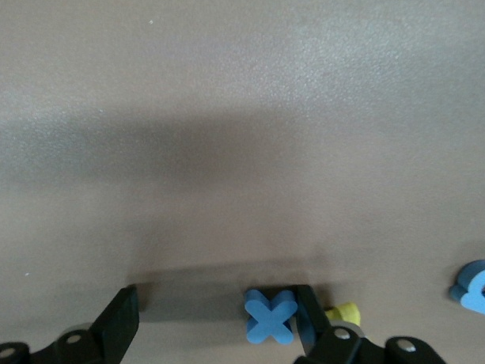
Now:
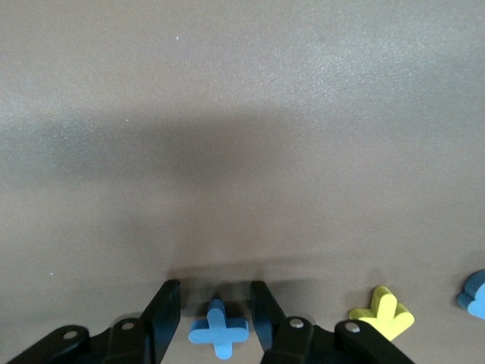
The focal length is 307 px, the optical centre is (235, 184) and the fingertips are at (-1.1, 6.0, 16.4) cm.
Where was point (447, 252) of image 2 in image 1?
[439, 243]
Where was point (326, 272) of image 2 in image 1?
[319, 271]
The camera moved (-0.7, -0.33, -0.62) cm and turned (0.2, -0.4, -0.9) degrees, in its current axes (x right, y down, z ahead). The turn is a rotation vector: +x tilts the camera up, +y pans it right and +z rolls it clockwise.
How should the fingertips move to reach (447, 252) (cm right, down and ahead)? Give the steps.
In image 1: (439, 243)
Lens distortion: small
Without the rotation = (439, 243) rotated by (-0.2, 0.4, 0.9) degrees = (441, 248)
Disparity in x = 441 - 447 = -6 px, too small to triangulate
Depth by eye ~ 14.5 cm
Right of the camera = (x - centre x) * depth / focal length = (447 - 235) * 14.5 / 307 = 10.0 cm
Down from the camera = (y - centre y) * depth / focal length = (252 - 184) * 14.5 / 307 = 3.2 cm
From the fingertips = (right, down, depth) - fingertips = (10.0, 3.2, 14.5) - (-1.1, 6.0, 16.4) = (11.1, -2.8, -1.9) cm
Between the fingers? no
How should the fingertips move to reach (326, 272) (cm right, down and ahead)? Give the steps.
In image 1: (319, 271)
Lens distortion: small
Without the rotation = (319, 271) rotated by (-0.2, 0.4, 0.9) degrees = (320, 274)
Disparity in x = 320 - 326 = -6 px, too small to triangulate
Depth by eye ~ 14.9 cm
Right of the camera = (x - centre x) * depth / focal length = (326 - 235) * 14.9 / 307 = 4.4 cm
Down from the camera = (y - centre y) * depth / focal length = (272 - 184) * 14.9 / 307 = 4.3 cm
From the fingertips = (right, down, depth) - fingertips = (4.4, 4.3, 14.9) - (-1.1, 6.0, 16.4) = (5.5, -1.7, -1.5) cm
Between the fingers? no
